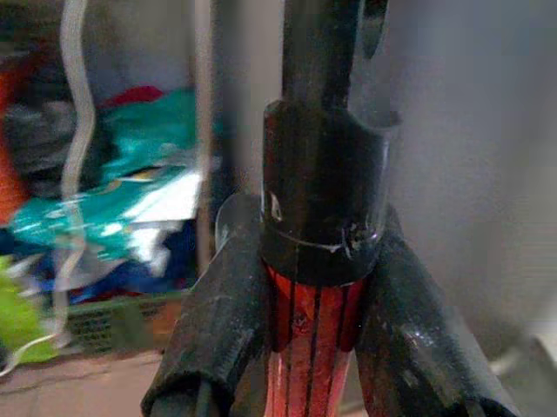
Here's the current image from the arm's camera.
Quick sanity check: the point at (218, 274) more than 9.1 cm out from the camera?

no

